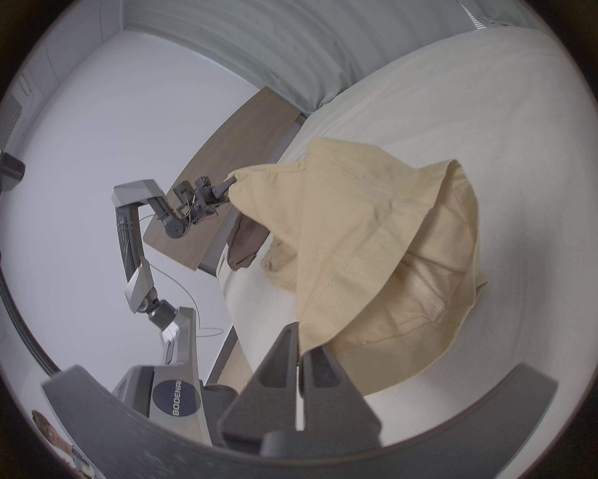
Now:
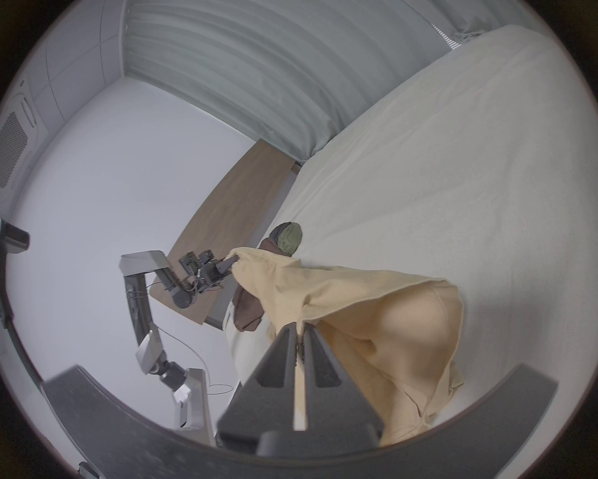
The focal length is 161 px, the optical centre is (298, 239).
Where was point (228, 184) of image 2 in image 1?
[229, 129]
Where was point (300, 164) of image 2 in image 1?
[305, 115]
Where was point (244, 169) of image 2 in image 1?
[246, 116]
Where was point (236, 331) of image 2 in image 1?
[230, 270]
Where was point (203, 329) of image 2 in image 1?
[196, 274]
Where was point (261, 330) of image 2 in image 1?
[256, 263]
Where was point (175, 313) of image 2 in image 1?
[169, 259]
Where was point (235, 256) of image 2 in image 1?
[233, 178]
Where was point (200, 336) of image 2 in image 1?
[193, 282]
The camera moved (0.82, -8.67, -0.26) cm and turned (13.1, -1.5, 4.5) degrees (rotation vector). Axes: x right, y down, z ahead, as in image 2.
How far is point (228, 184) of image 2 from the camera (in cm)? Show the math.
Match in image 1: (229, 129)
Lens distortion: too large to triangulate
Depth by eye ≈ 109.5 cm
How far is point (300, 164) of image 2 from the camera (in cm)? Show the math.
Match in image 1: (305, 115)
Lens distortion: too large to triangulate
Depth by eye ≈ 140.7 cm
